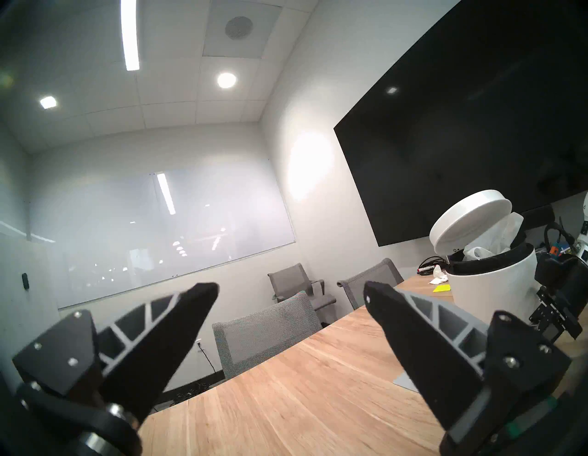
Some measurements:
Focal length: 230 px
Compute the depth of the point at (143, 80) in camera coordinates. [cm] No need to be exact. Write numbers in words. one hundred eighty-two centimetres
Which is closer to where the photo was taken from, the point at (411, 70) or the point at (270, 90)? the point at (411, 70)
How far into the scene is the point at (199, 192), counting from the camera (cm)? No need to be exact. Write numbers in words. two hundred fifty-seven centimetres
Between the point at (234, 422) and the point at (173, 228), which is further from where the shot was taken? the point at (173, 228)
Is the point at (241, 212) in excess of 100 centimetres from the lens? yep
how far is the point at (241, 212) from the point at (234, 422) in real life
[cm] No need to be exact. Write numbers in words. two hundred thirty-eight centimetres
